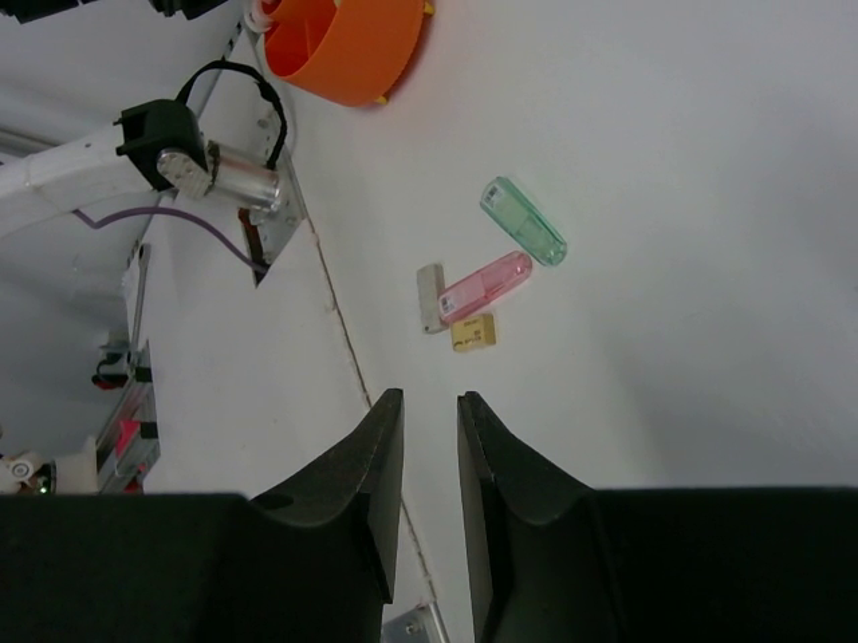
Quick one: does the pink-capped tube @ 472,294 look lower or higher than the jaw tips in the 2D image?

higher

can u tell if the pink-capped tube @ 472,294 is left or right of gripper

right

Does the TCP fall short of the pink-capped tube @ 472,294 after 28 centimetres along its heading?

no

